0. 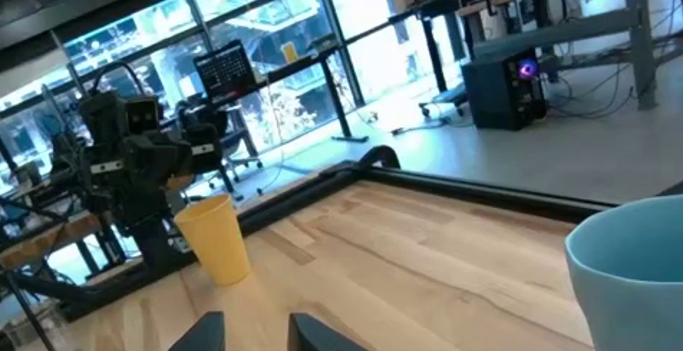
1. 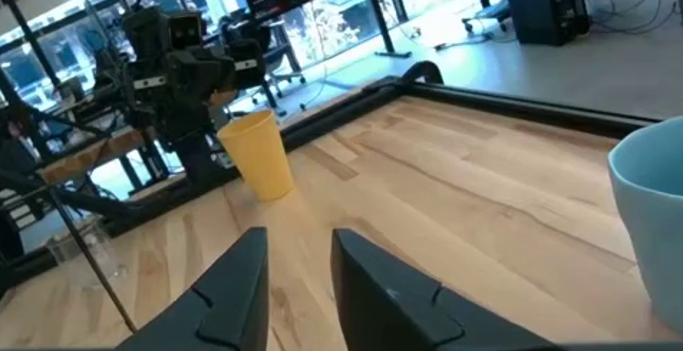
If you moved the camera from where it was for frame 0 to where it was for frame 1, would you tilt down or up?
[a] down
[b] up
[a] down
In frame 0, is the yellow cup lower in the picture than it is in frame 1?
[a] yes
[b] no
[a] yes
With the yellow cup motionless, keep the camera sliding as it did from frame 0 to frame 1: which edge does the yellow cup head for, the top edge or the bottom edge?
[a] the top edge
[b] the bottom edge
[a] the top edge
